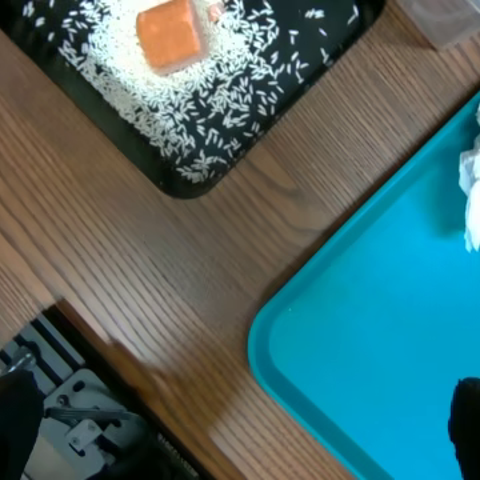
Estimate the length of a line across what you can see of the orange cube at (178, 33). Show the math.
Real size ≈ 4.0 cm
Edge pixels: (141, 47), (200, 25)
Size in the image = sqrt((200 - 141)^2 + (47 - 25)^2) = 63 px
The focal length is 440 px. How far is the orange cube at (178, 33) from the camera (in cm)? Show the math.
Depth = focal length * real size / size in the image = 440 * 4.0 / 63 = 27.9 cm
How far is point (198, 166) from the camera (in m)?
0.311
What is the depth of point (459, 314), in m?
0.309
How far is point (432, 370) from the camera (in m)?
0.317
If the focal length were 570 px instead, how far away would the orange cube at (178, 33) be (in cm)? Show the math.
Depth = focal length * real size / size in the image = 570 * 4.0 / 63 = 36.2 cm
